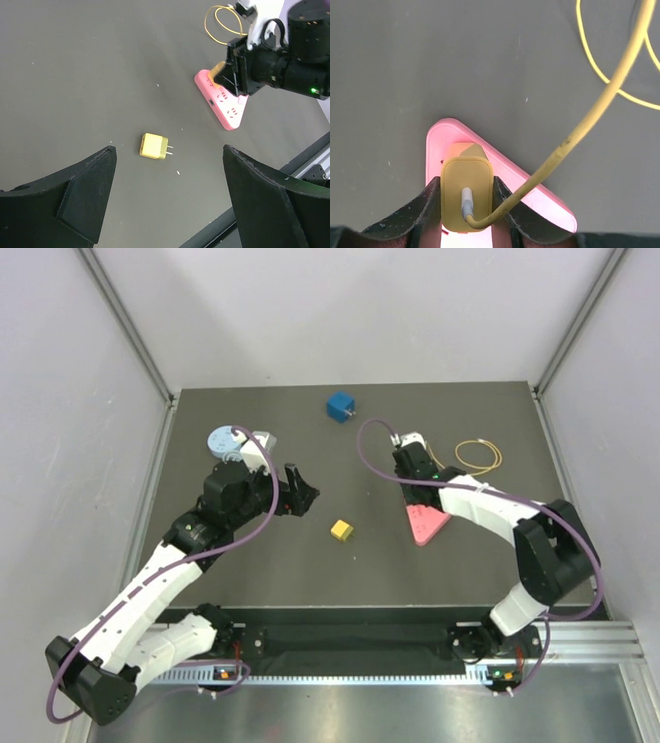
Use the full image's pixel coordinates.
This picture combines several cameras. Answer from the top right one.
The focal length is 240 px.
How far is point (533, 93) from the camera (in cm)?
20.5
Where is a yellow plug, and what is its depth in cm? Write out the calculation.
Pixel: (466, 174)
Edges: (440, 187), (492, 187)
Apparent size = 492 - 440 = 52 px
Real size ~ 2.7 cm
Distance from the camera = focal length * real size / apparent size = 240 * 2.7 / 52 = 12.5 cm
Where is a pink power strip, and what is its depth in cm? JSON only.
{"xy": [446, 131], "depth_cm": 16.4}
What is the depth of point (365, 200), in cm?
19.5
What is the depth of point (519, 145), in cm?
21.2
